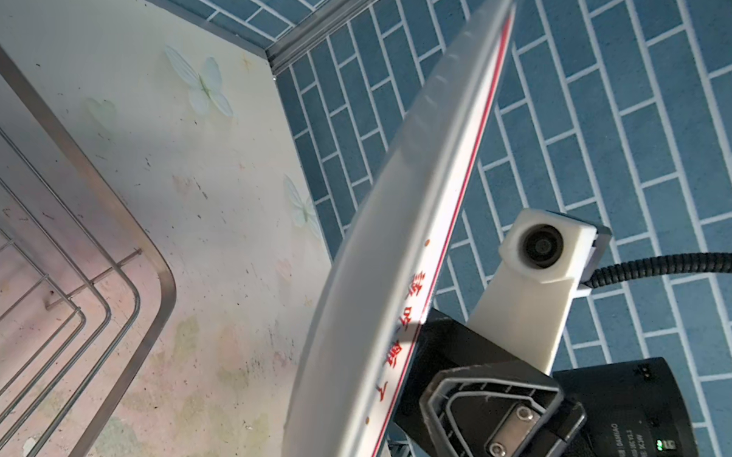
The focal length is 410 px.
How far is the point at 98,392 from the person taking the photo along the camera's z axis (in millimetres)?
271

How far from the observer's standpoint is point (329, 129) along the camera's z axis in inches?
31.92

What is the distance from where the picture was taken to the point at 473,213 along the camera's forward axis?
738mm

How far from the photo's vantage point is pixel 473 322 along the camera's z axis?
237mm

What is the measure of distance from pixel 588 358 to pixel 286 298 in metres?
0.476

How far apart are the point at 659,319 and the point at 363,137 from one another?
50.6 cm

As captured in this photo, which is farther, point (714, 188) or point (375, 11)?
point (375, 11)

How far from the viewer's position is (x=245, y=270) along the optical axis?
19.38 inches

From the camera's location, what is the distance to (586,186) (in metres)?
0.690

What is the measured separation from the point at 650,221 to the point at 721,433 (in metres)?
0.287

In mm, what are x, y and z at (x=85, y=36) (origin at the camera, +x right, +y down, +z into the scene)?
(-277, -178, 380)

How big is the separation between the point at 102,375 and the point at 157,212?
0.168 meters

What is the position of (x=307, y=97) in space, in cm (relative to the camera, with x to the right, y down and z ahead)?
(-12.2, -22.8, 81.8)

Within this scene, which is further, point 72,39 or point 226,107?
point 226,107

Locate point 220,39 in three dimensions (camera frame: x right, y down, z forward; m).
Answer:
(-0.219, -0.257, 0.613)

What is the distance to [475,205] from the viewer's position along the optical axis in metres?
0.737

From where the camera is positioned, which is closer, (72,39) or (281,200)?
(72,39)

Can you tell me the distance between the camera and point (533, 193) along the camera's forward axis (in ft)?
2.332

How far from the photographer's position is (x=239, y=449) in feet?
1.268

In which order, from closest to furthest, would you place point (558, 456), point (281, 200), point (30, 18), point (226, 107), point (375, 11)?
point (558, 456), point (30, 18), point (226, 107), point (281, 200), point (375, 11)

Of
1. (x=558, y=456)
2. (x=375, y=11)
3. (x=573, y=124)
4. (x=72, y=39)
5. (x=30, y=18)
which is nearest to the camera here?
(x=558, y=456)

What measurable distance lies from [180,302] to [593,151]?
597 millimetres

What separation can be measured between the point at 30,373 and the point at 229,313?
222mm
